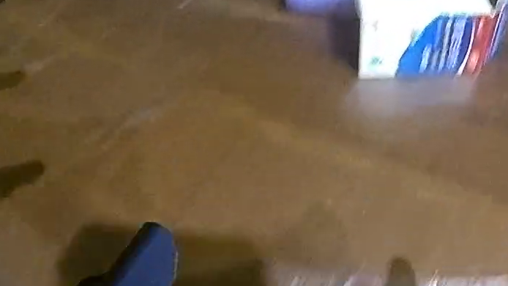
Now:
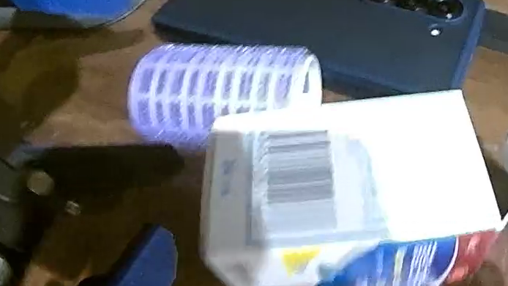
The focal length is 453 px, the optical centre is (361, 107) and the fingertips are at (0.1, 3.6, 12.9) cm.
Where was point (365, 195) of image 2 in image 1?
out of view
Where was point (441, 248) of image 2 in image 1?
[466, 28]
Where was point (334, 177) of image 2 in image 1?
out of view
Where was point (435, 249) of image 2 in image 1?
[464, 27]
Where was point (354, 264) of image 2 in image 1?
[427, 29]
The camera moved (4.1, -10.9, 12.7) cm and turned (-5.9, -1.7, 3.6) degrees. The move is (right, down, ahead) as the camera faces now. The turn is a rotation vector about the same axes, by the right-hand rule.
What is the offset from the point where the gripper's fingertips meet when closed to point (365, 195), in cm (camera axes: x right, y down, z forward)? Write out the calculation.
Match in image 1: out of view, so can't triangulate
Estimated depth: about 11.0 cm
Right of the camera = (x - centre x) * depth / focal length = (365 - 361) * 11.0 / 453 = 0.1 cm
Down from the camera = (y - centre y) * depth / focal length = (195 - 107) * 11.0 / 453 = 2.1 cm
Offset = (right, down, depth) - fingertips = (0.1, 2.1, 11.0) - (0.1, 3.6, 12.9) = (0.0, -1.5, -1.9) cm
Is that point where the fingertips would close? no
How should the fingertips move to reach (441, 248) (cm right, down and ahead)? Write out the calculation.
Match in image 1: (466, 28)
Lens distortion: small
Corrected for the turn = (466, 28) rotated by (5.9, 1.7, -3.6) degrees = (476, -29)
Parallax in y = -29 - 248 = -277 px
Pixels from centre = -29 - 107 = -136 px
Depth = (focal length * move down - pixels from centre * move ahead) / parallax = (453 * (-10.9) - (-136) * 12.7) / (-277) = (-4937.7 - (-1727.2)) / (-277) = -3210.5 / (-277) = 11.6 cm
Right of the camera: about 2.1 cm
Down from the camera: about 3.8 cm
Offset = (right, down, depth) - fingertips = (2.1, 3.8, 11.6) - (0.1, 3.6, 12.9) = (2.0, 0.2, -1.3) cm
Is that point where the fingertips would close? maybe
